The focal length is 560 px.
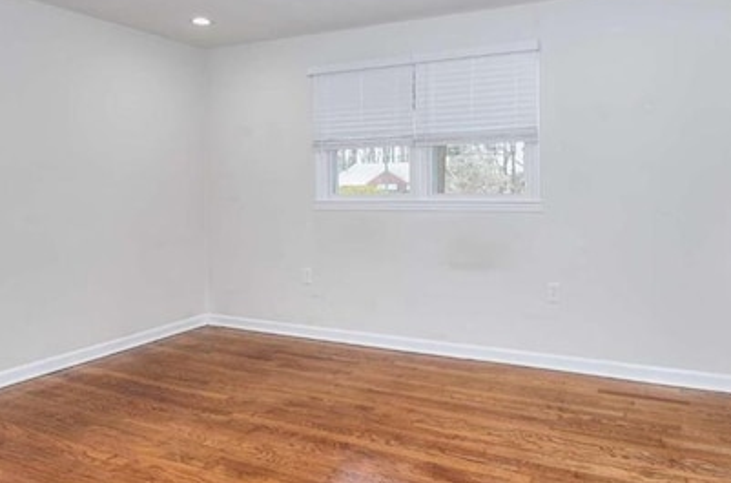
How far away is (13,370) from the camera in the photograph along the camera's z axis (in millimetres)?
3854

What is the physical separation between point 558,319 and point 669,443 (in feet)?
3.73

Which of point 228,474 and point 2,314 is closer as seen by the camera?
point 228,474

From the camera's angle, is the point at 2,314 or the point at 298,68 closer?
the point at 2,314

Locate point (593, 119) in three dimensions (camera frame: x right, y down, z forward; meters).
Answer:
(1.46, -0.78, 3.36)

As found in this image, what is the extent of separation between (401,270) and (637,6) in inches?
94.3

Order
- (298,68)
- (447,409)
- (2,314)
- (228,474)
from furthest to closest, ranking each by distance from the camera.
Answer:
(298,68)
(2,314)
(447,409)
(228,474)

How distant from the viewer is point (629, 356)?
3421 mm

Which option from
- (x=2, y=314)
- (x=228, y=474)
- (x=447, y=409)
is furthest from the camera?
(x=2, y=314)

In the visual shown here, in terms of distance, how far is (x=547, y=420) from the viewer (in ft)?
9.53

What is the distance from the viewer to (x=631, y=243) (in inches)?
131

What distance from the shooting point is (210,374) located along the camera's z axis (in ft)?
12.7

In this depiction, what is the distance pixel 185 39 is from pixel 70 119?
1.16 metres

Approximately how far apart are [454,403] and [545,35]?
7.79ft

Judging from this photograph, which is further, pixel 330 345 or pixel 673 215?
pixel 330 345

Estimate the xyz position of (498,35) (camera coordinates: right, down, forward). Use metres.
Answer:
(0.92, -1.42, 3.63)

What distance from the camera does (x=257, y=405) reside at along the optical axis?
3308 mm

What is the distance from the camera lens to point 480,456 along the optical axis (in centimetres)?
258

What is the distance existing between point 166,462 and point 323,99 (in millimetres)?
2744

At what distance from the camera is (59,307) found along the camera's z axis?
13.4 feet

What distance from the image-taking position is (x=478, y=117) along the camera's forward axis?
3.77 m

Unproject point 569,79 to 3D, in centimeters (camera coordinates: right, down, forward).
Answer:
(133, -105, 341)

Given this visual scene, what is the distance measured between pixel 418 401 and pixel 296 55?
112 inches
